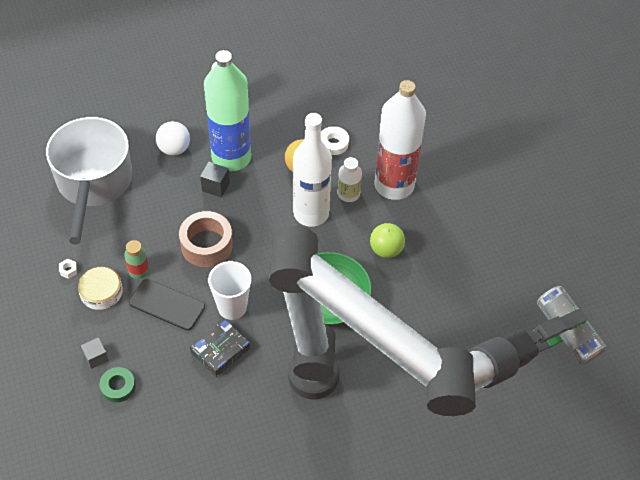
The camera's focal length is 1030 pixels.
Prompt: Not the pixel distance, the real one: how far is the phone at (167, 304) from the cup at (230, 285)? In m, please. Format: JSON
Response: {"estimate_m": 0.13}

Prompt: how far away is the roll of tape at (114, 376) from the pot at (89, 159)
In m, please. Format: JSON
Response: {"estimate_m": 0.55}

Prompt: What is the longest measurement of the phone? In m, please. Format: JSON
Response: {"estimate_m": 0.14}

Prompt: Estimate how far from the lens the phone is. In m, please. Format: JSON
Response: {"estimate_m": 2.06}

Prompt: Find the true width of the phone. In m, please. Format: JSON
Response: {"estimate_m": 0.06}

Prompt: Is it the roll of tape at (114, 376) or the pot that's closer to the camera? Format: JSON
Response: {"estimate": "roll of tape"}

Prompt: width of the roll of tape at (114, 376)? In m, please. Format: JSON
Response: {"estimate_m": 0.06}

